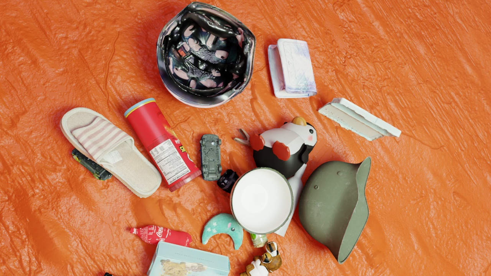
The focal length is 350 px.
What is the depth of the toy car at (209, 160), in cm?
88.2
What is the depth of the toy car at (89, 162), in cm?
80.7
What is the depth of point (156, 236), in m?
0.795
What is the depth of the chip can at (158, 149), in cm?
83.4
